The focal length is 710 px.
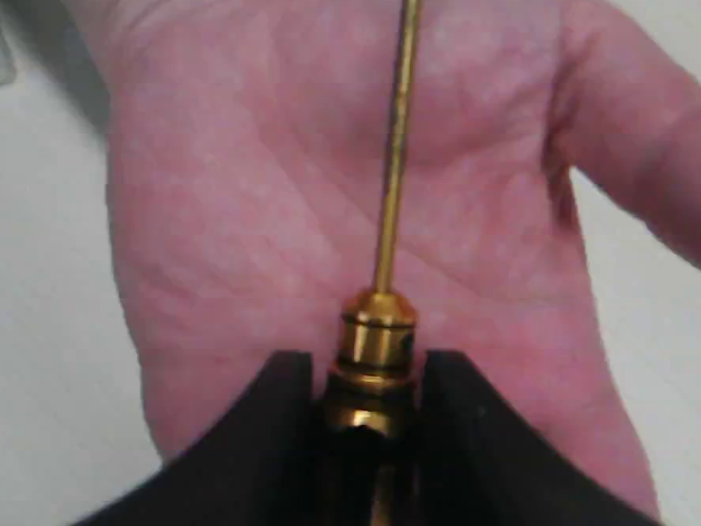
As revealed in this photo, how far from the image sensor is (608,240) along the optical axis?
26.6 cm

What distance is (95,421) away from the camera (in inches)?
9.82

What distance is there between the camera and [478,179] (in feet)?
0.402

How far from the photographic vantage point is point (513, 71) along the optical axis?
0.114 meters

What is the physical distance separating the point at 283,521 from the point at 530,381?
51 mm

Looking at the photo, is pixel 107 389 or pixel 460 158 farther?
pixel 107 389

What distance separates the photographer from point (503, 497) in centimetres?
7.3

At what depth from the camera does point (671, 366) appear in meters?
0.249

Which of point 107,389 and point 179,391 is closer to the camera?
point 179,391

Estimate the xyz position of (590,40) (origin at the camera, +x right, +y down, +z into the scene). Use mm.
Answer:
(38, -35, 112)

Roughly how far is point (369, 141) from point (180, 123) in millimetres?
31

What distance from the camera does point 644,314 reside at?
0.256 m

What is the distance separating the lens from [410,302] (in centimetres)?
12.1

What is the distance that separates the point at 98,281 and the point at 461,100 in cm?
19.2

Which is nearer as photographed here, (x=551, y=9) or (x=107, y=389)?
(x=551, y=9)

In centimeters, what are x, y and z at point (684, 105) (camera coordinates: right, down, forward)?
(4.9, -2.3, 10.4)

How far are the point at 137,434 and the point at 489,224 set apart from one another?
0.171 meters

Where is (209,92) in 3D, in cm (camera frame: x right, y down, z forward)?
(-2.3, -2.8, 11.7)

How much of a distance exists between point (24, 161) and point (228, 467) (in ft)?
0.807

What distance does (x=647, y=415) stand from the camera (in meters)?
0.244
